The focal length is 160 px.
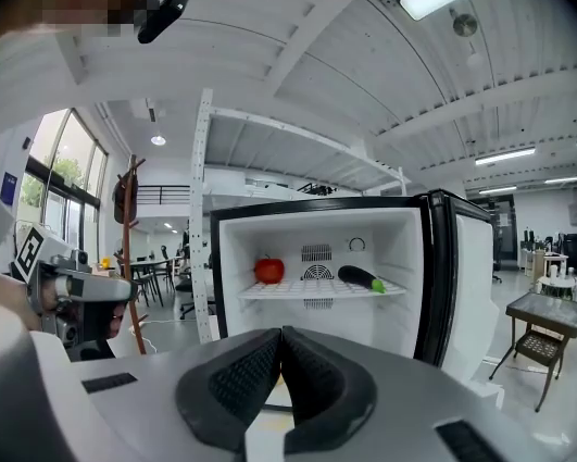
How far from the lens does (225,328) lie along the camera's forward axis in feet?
0.945

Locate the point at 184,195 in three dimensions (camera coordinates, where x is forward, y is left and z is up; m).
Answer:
(5.439, 3.848, 1.391)

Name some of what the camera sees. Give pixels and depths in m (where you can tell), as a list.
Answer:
- white wire shelf (315, 289)
- dark purple eggplant (361, 278): 0.359 m
- red round fruit (268, 270): 0.429 m

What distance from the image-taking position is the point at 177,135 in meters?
4.152

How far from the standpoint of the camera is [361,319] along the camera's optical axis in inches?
17.40

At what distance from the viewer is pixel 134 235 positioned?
4.943m

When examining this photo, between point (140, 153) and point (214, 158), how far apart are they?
6444mm

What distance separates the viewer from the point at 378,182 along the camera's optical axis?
68.04 inches

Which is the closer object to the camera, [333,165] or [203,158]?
[203,158]

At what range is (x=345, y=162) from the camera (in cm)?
131.6

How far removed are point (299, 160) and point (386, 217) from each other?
113.5 cm

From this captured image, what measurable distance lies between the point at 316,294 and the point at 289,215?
16.5cm

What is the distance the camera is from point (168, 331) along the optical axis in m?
1.530

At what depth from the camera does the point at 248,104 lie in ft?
5.006

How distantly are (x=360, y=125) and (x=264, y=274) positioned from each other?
271.3 centimetres

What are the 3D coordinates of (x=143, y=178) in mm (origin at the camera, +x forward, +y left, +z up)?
(4904, 5441, 2101)

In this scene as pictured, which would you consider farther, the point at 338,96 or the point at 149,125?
the point at 149,125
